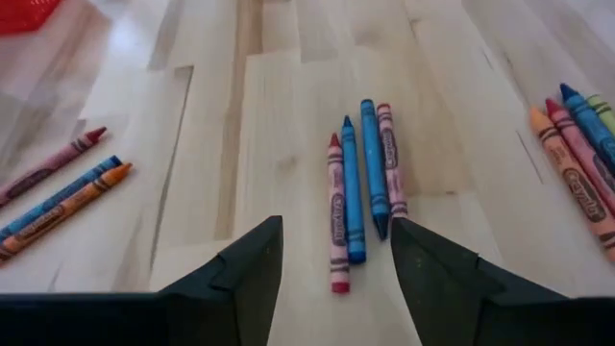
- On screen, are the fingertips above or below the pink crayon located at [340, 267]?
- The fingertips appear above the pink crayon located at [340, 267] in the photo.
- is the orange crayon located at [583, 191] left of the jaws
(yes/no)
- no
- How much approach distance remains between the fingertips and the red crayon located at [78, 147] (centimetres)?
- 11.0 centimetres forward.
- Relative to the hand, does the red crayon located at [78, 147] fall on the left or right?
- Left for the red crayon located at [78, 147].
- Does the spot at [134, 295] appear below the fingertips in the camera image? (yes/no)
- Yes.
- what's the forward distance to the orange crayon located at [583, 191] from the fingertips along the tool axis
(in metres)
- 0.043 metres forward.
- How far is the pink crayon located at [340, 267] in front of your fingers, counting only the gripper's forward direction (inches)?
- Around 1.0 inches to go.
